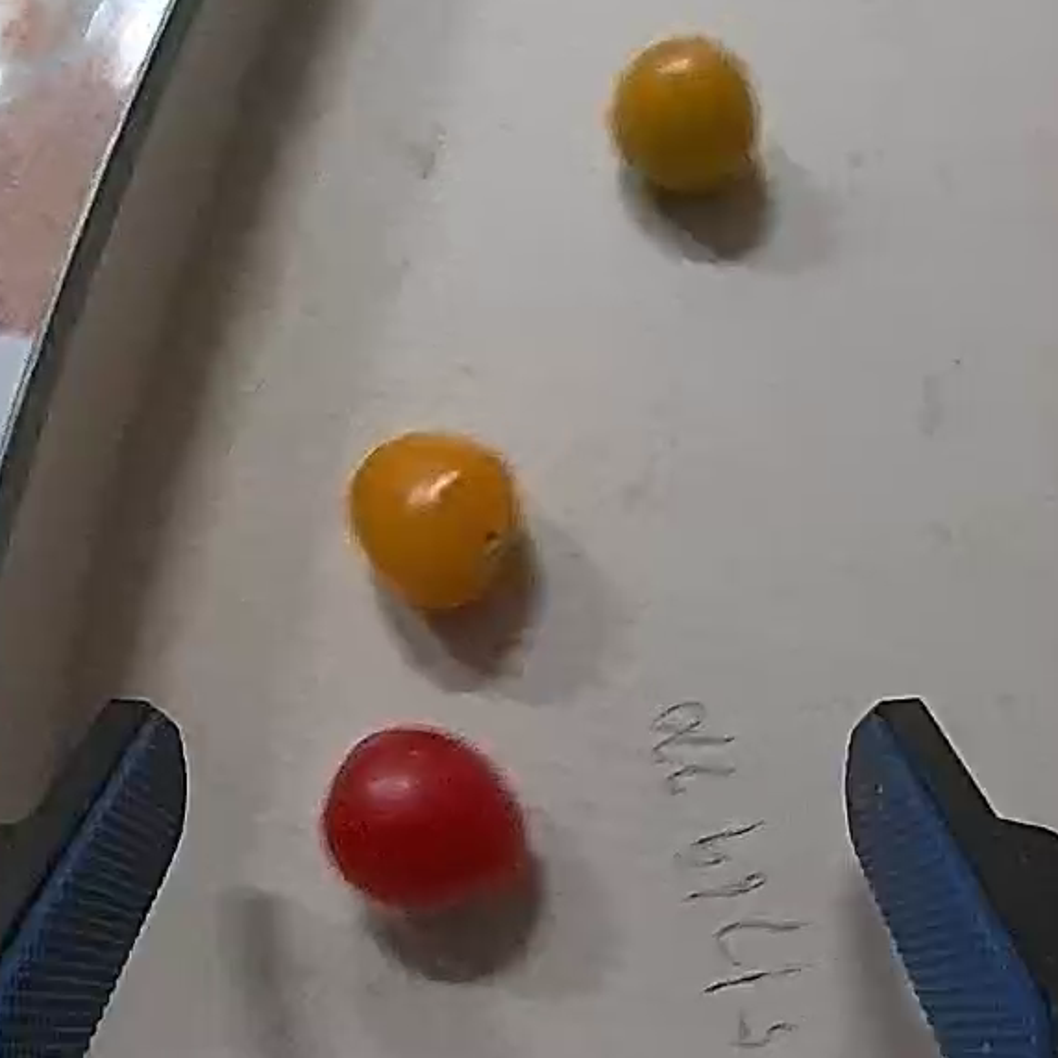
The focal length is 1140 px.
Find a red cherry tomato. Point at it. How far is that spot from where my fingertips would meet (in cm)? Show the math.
Where the fingertips would meet: at (514, 713), depth: about 13.1 cm
Red cherry tomato: at (417, 818), depth: about 12.3 cm
Ahead = object depth - fingertip depth = 12.3 - 13.1 = -0.8 cm
Right of the fingertips: about -1.1 cm
Down from the fingertips: about 1.1 cm
Straight-line distance = sqrt(ahead^2 + right^2 + down^2) = sqrt((-0.8)^2 + (-1.1)^2 + 1.1^2) = 1.7 cm
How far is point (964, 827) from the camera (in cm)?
9.0
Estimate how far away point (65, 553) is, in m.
0.141
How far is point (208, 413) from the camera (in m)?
0.159
